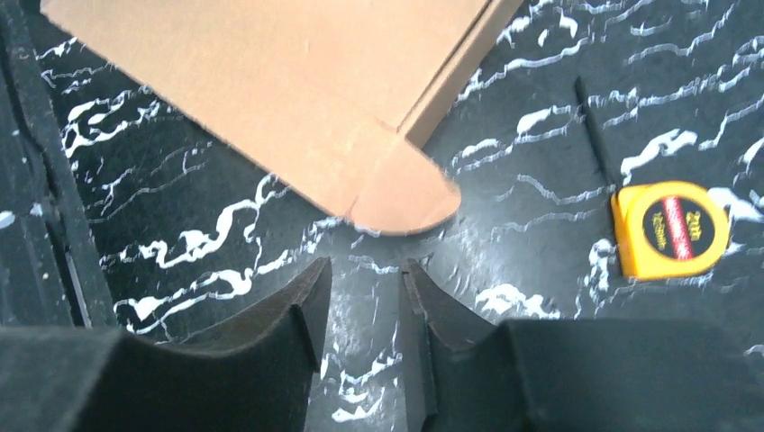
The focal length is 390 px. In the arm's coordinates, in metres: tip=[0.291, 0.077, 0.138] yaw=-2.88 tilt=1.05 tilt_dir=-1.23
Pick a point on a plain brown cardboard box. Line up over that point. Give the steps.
Plain brown cardboard box: pixel (322, 81)
Where the gripper would land: (391, 275)
Error right in the picture ≈ -0.035 m
Error up in the picture ≈ 0.113 m
Picture right, in the arm's axes = (cos(yaw), sin(yaw)) = (cos(-2.88), sin(-2.88)) = (-0.966, -0.259)
Picture up, in the arm's axes = (-sin(yaw), cos(yaw)) = (0.259, -0.966)
Move = error right × picture right + error up × picture up = -0.035 × (-0.966, -0.259) + 0.113 × (0.259, -0.966) = (0.063, -0.100) m
Goal = tip + move = (0.291, 0.077) + (0.063, -0.100) = (0.354, -0.023) m
Length of the move = √(0.063² + (-0.100)²) = 0.118 m
Already lined up (within 0.02 m)? 0.118 ≥ 0.02, so no
